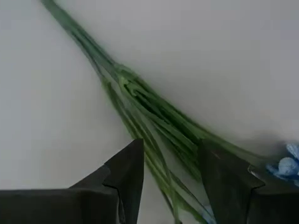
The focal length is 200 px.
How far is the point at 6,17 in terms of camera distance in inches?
4.27

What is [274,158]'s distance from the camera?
0.434ft

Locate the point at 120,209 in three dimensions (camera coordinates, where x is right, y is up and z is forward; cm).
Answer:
(-0.9, -2.9, 6.0)

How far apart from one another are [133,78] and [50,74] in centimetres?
4.8

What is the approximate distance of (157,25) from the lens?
113 mm

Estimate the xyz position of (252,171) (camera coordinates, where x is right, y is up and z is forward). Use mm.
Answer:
(35, -20, 68)

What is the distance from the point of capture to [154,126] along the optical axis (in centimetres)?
11.8

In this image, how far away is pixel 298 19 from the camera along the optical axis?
11.6 cm

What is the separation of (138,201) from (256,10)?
0.398ft

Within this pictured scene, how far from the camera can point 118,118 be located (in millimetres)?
119

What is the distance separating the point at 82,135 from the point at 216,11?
10.6 cm

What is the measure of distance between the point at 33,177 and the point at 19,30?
0.087 m

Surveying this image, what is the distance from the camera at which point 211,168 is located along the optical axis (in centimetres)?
8.7

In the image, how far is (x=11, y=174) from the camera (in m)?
0.125
